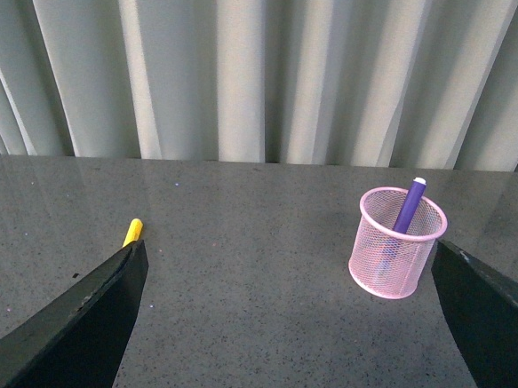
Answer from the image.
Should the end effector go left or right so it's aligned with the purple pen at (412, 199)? right
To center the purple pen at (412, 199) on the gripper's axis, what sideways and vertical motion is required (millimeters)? right by 170 and down by 148
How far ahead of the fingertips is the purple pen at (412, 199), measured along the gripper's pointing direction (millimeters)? 257
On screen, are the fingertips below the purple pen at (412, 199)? yes
